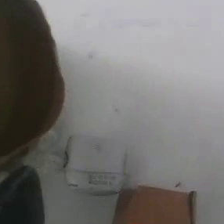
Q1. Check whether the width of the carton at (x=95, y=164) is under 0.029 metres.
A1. no

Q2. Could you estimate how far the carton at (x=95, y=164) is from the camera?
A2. approx. 30.7 centimetres

